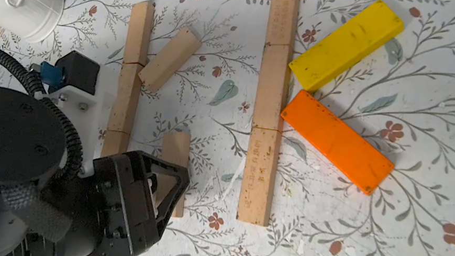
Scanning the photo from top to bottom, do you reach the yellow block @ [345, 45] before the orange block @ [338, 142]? yes
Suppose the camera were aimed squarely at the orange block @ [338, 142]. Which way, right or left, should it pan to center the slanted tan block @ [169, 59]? left
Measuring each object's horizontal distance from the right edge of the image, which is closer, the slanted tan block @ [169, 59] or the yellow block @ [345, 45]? the yellow block
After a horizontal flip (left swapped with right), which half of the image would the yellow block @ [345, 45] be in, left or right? left
